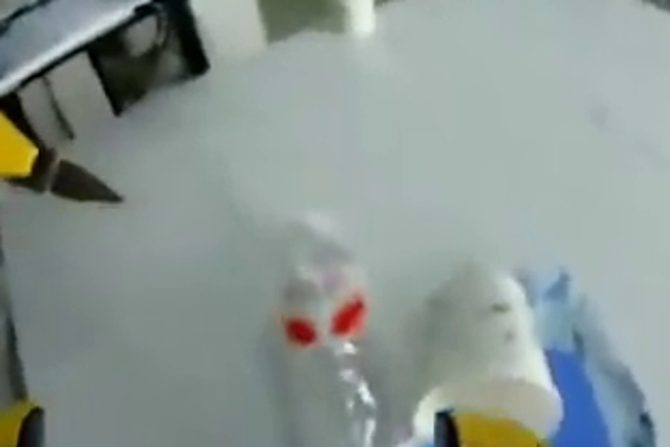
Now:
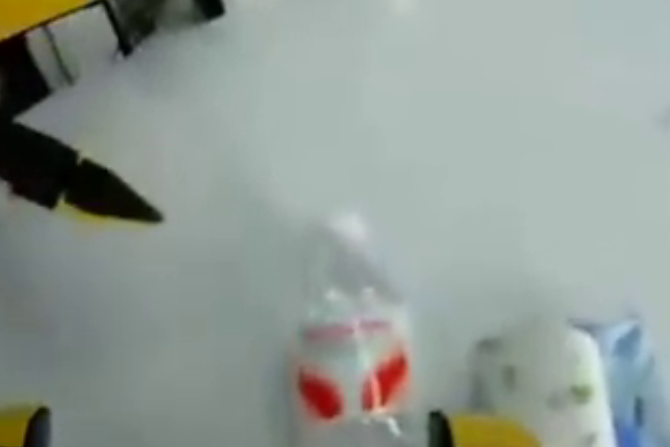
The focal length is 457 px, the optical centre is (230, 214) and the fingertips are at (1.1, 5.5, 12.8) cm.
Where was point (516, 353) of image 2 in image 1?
[452, 289]
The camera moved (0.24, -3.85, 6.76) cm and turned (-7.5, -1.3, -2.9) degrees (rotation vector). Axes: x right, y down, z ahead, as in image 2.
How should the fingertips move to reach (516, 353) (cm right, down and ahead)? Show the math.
Same point in image 1: (452, 289)
Lens distortion: too large to triangulate
Estimated depth ≈ 15.3 cm
Right of the camera ≈ 11.6 cm
Down from the camera ≈ 5.6 cm
Offset = (right, down, depth) - fingertips = (11.6, 5.6, 15.3) - (1.1, 5.5, 12.8) = (10.5, 0.1, 2.5) cm
Between the fingers? no
